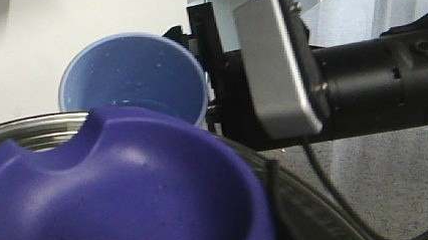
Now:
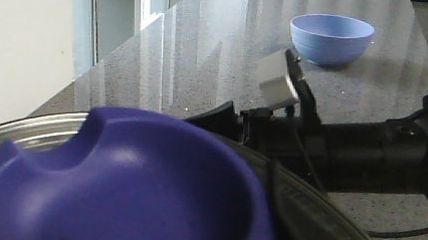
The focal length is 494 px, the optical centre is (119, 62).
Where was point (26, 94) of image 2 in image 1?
hidden
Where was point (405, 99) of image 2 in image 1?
out of view
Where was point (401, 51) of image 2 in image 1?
out of view
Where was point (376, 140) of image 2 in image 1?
moved
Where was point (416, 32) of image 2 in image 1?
out of view
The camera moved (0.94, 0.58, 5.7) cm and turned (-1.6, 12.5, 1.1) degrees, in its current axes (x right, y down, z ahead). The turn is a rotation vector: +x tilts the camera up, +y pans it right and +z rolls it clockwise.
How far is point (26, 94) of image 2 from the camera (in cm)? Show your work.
Match in image 1: hidden, so can't triangulate
Depth ≈ 74.8 cm
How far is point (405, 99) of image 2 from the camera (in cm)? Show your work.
Match in image 1: out of view, so can't triangulate
Depth ≈ 80.7 cm
